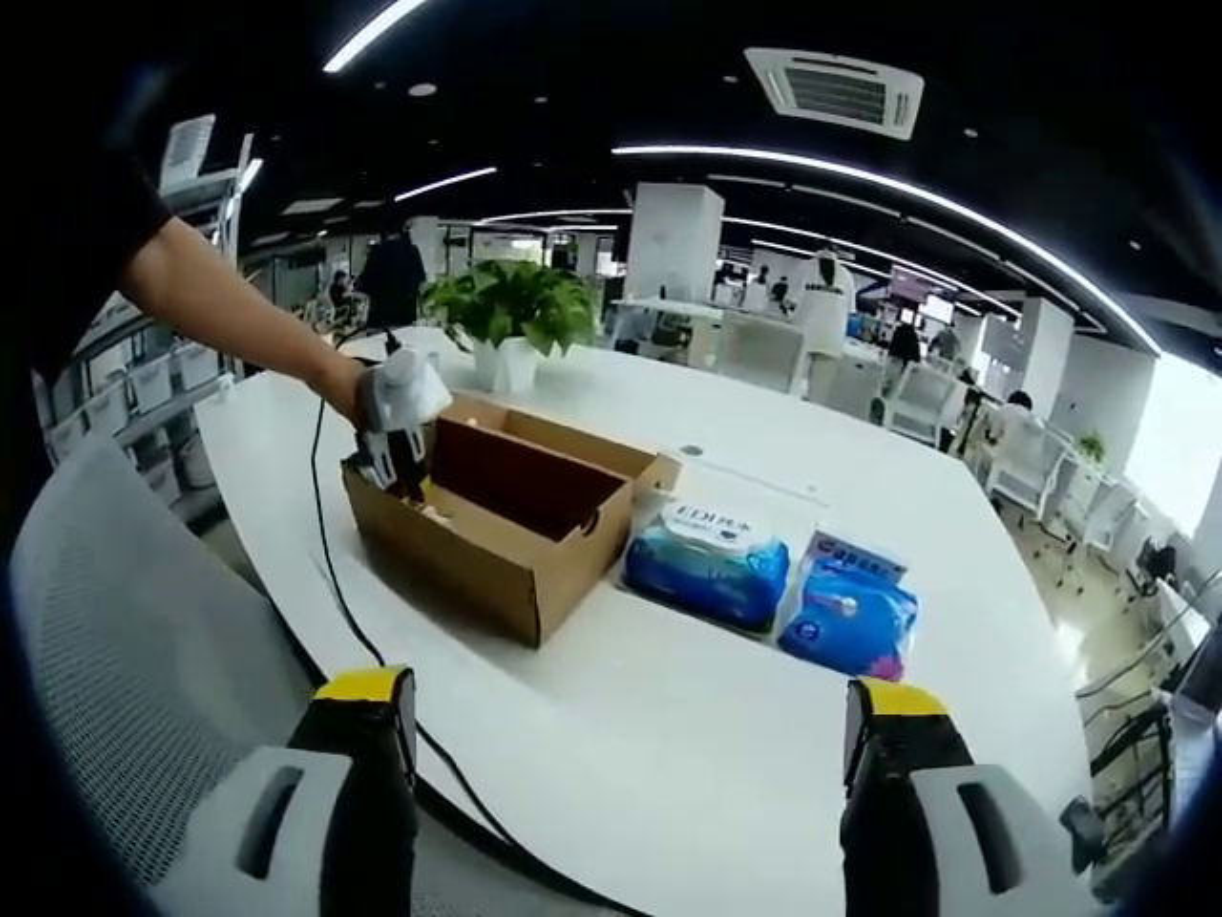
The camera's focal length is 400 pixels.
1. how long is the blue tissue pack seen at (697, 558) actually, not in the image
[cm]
14 cm.
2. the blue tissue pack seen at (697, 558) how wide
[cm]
10 cm
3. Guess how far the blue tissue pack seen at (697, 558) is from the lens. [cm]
Looks like 35 cm.
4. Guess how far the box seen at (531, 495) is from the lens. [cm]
I'd estimate 44 cm.
